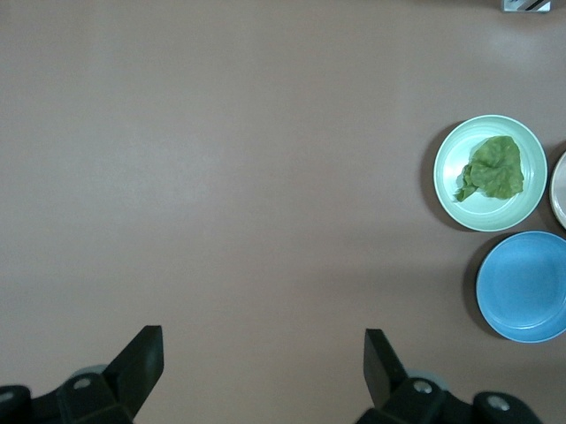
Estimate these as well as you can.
From where this photo was taken, how far away is the spot at 353,190?
approximately 0.597 meters
How far off is the spot at 434,107 from the spot at 231,368?
approximately 0.582 meters
What's the distance from my viewpoint to the spot at 434,107?
approximately 0.596 meters
Compute the depth of the spot at 231,368 in camera coordinates.
approximately 0.602 meters
Could you estimate how far the spot at 105,336 is from the camera?
approximately 0.591 meters
what is distance of the spot at 195,312 to the camera
approximately 0.595 meters
